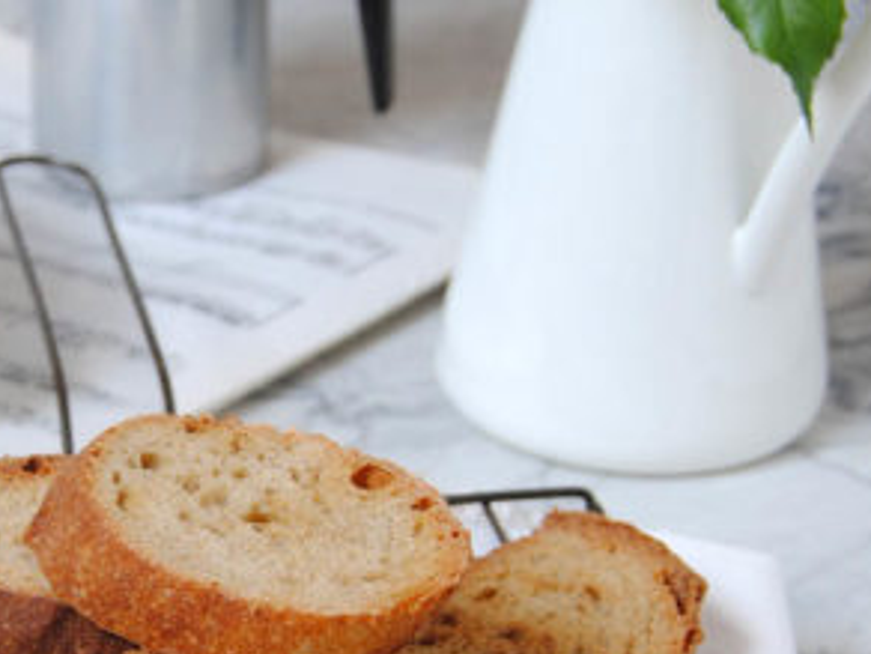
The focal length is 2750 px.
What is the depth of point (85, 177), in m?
0.74
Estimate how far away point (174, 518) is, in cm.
50.7
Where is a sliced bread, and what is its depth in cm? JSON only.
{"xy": [246, 545], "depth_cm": 50.2}
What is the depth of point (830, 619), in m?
0.60
